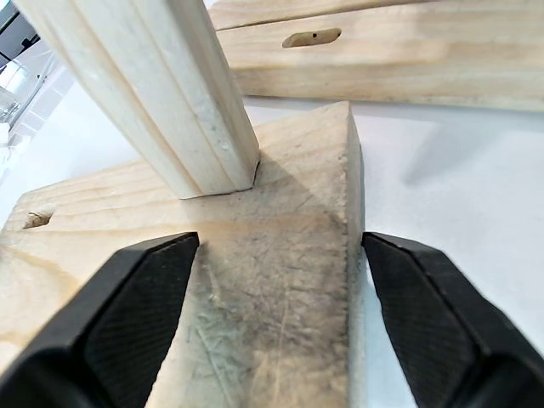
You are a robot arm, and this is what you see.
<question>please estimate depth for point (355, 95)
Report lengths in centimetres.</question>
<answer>14.2</answer>
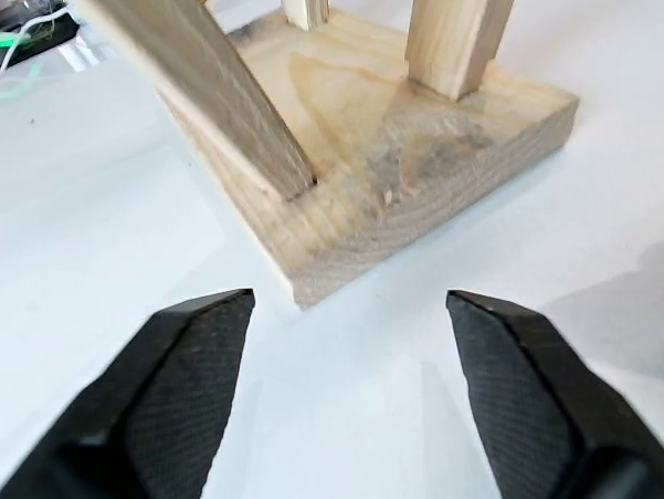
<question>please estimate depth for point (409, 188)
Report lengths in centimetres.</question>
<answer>14.5</answer>
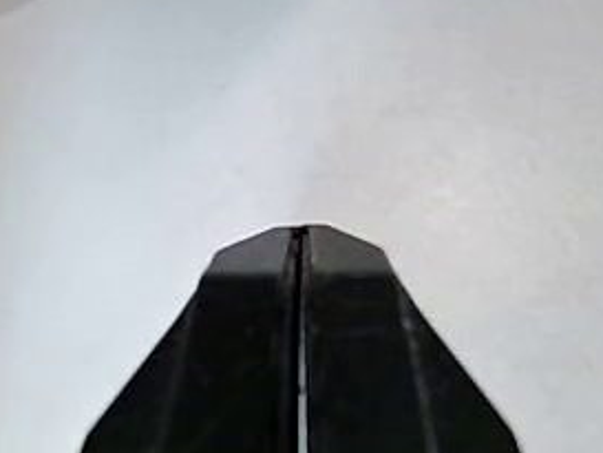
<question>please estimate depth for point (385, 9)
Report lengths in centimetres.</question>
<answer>13.4</answer>
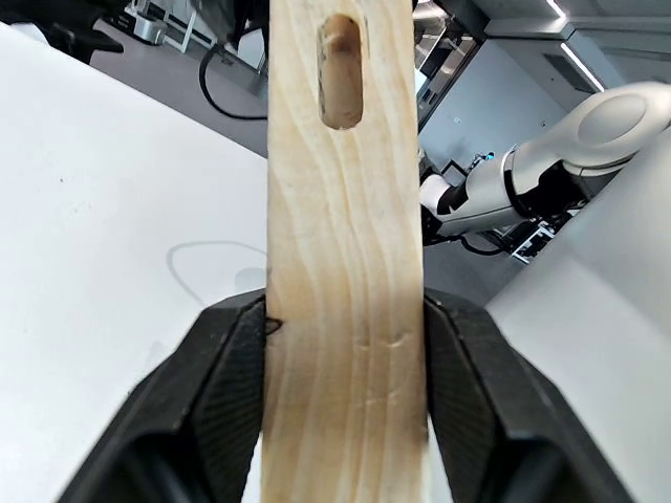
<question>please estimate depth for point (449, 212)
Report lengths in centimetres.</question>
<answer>33.5</answer>
